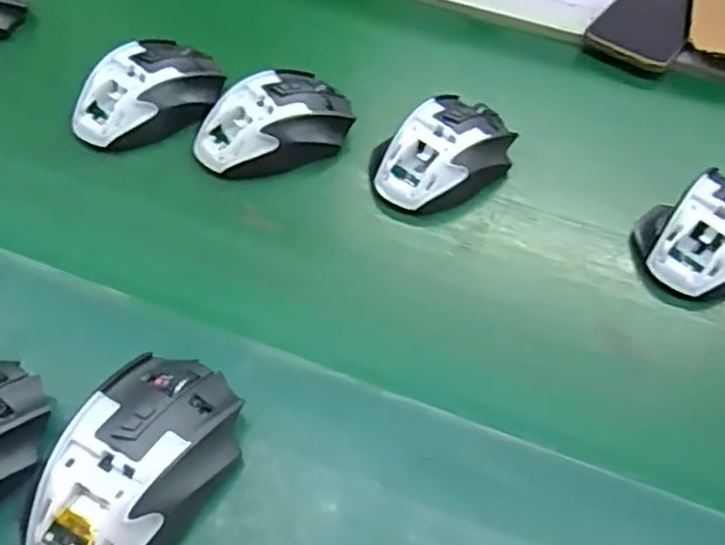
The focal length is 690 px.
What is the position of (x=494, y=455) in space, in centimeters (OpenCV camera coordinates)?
(6.7, 9.2, 34.9)

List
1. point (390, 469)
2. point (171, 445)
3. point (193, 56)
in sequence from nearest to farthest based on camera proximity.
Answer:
point (171, 445), point (390, 469), point (193, 56)

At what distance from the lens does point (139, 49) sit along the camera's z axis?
0.504 metres

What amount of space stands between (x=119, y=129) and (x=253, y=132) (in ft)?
0.312

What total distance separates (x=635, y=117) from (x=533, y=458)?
506mm

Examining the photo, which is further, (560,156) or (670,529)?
(560,156)

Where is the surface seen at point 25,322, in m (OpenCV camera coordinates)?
(-0.201, 0.030, 0.410)

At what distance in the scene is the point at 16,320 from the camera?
408mm

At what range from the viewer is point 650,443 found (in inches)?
17.16

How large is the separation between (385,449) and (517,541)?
0.077 meters

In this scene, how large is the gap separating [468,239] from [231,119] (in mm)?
184

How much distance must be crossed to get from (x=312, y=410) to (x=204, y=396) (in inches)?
2.26

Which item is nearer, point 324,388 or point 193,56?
point 324,388

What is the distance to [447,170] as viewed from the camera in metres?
0.463

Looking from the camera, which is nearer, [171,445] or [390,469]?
[171,445]

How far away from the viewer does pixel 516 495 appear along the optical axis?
0.339m

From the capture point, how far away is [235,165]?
47.3 cm

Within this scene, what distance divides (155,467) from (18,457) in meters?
0.073

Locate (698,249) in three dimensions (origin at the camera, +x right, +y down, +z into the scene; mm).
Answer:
(218, -15, 448)

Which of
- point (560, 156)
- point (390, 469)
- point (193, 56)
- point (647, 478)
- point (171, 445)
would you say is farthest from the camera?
point (560, 156)

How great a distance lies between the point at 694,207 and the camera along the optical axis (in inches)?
17.66

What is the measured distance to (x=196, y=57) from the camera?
1.694ft

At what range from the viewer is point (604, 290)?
437mm
